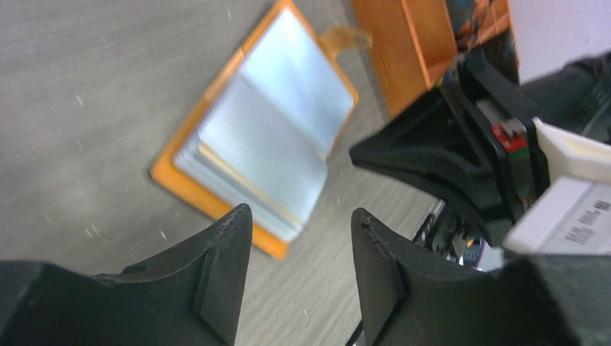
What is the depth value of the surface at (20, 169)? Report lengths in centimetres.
13.1 cm, roughly.
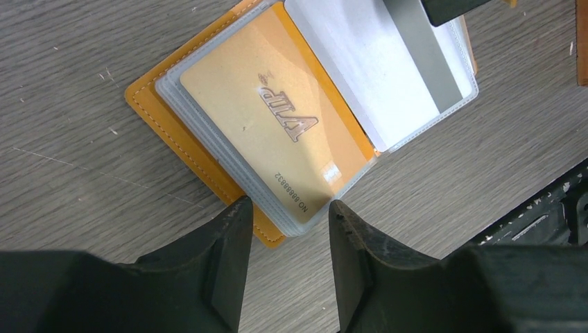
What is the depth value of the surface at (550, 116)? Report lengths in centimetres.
21.4 cm, roughly.
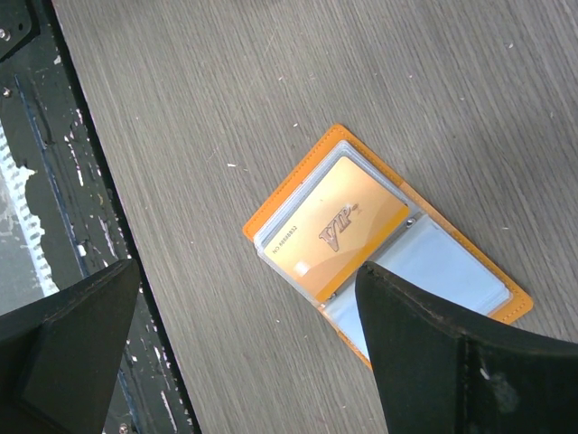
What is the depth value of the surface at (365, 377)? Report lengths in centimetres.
27.7 cm, roughly.
